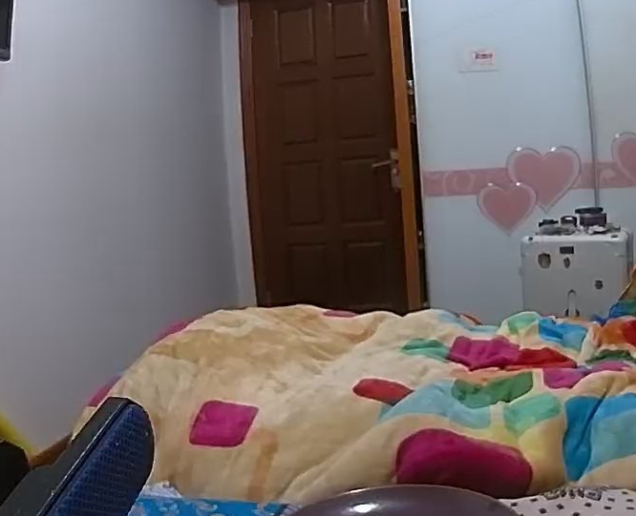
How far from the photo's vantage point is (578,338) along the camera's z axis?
3.667 feet

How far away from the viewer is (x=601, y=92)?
1.99m

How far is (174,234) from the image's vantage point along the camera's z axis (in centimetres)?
252.4

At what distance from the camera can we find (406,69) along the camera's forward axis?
218.0 centimetres

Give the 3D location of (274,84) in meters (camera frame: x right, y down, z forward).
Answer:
(-0.239, -0.895, 2.978)

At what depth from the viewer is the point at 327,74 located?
2890 mm

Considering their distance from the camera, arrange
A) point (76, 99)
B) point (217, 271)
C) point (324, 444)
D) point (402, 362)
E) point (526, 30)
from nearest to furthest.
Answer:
point (324, 444) → point (402, 362) → point (76, 99) → point (526, 30) → point (217, 271)

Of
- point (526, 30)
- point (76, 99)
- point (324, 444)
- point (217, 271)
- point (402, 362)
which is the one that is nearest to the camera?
point (324, 444)

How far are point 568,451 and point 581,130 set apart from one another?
5.671 feet

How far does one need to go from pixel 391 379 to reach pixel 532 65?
1642 millimetres

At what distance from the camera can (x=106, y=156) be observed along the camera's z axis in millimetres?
2051

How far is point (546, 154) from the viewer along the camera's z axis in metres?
2.09

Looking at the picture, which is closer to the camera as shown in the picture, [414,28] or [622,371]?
[622,371]

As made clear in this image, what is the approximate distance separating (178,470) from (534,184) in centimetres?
178.9

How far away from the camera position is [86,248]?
75.47 inches

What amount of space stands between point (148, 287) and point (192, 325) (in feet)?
4.28

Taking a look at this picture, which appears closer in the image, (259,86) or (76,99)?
(76,99)

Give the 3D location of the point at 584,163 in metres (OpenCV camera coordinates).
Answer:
(0.998, -0.357, 2.047)

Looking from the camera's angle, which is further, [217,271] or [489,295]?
[217,271]

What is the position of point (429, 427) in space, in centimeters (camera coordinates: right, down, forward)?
(12.3, 19.3, 64.4)

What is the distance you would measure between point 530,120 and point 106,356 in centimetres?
178.0

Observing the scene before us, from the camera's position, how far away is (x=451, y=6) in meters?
2.13

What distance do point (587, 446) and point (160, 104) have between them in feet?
7.38
